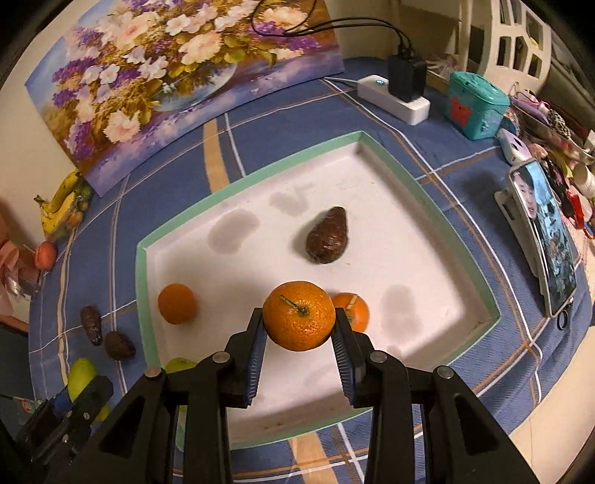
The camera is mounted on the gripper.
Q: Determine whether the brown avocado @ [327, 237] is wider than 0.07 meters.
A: nope
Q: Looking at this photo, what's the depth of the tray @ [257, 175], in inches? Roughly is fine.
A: Depth: 9 inches.
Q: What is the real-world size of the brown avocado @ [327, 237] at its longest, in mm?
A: Probably 48 millimeters.
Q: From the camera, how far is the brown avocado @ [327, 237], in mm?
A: The depth is 175 millimeters.
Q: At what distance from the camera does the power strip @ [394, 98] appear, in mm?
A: 243 millimeters or so.
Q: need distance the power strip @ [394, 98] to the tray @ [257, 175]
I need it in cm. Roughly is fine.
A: I'd say 22 centimeters.
